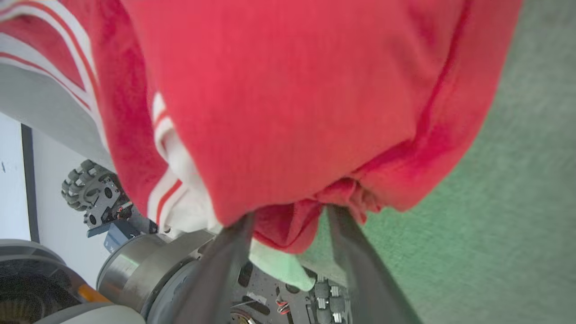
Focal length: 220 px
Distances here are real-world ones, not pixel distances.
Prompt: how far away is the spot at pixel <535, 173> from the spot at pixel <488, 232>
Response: It comes to 0.030 m.

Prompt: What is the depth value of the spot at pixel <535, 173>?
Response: Maybe 0.085 m.

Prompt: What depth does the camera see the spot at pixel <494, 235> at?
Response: 0.096 m or so.

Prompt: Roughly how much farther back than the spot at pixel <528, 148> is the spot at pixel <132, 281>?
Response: The spot at pixel <132, 281> sits 0.203 m further back.

